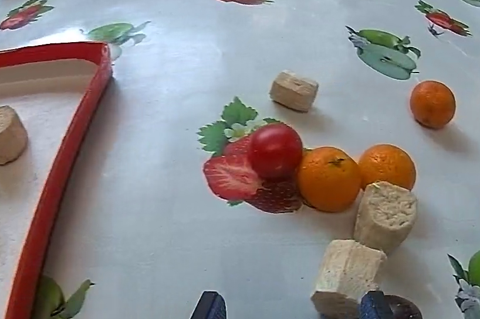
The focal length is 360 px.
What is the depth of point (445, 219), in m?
0.211
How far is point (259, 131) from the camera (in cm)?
19.5
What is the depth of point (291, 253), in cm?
18.2
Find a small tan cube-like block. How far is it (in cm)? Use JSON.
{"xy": [291, 91], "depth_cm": 22.7}
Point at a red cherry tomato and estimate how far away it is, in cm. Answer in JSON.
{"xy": [275, 151], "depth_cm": 19.0}
